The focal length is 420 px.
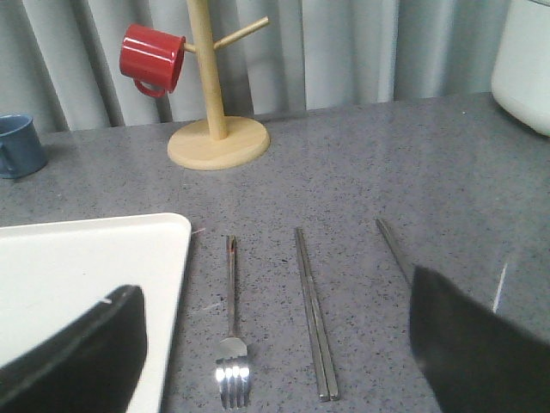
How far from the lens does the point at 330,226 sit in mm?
451

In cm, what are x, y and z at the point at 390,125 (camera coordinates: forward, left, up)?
(63.7, -17.7, 10.7)

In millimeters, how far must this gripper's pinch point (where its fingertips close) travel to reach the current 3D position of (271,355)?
230

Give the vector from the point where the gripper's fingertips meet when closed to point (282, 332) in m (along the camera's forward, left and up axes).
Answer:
(0.229, -0.005, -0.079)

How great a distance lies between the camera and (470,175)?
20.03 inches

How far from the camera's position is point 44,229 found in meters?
0.470

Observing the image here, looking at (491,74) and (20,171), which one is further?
(491,74)

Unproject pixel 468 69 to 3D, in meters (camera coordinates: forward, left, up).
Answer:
(0.708, -0.326, 0.211)

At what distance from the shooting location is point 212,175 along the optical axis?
555 millimetres

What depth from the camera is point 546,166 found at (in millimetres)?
514

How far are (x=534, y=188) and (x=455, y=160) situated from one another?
9.5 cm

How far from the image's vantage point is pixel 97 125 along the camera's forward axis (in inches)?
27.98

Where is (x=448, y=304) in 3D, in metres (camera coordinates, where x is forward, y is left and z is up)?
(0.095, -0.039, -0.024)

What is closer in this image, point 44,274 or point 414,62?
point 44,274

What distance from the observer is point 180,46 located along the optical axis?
1.750ft

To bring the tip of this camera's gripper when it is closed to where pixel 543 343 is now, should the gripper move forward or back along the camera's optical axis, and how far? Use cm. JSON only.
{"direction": "back", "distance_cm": 3.7}

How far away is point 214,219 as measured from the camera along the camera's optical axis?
1.560 feet

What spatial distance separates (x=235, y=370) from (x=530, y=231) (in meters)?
0.316

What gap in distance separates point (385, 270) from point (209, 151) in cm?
30.0

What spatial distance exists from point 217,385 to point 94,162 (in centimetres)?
40.8

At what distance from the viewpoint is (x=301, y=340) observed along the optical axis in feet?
1.107

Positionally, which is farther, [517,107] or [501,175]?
[517,107]

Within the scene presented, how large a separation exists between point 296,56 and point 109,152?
325 mm

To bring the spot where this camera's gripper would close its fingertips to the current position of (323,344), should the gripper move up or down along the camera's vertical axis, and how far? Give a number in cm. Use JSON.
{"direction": "down", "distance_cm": 8.2}

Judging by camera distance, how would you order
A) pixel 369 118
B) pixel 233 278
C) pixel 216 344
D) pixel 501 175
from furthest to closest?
pixel 369 118 > pixel 501 175 > pixel 233 278 > pixel 216 344

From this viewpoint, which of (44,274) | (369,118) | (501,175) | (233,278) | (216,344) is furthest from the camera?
(369,118)

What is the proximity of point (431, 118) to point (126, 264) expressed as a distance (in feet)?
1.587
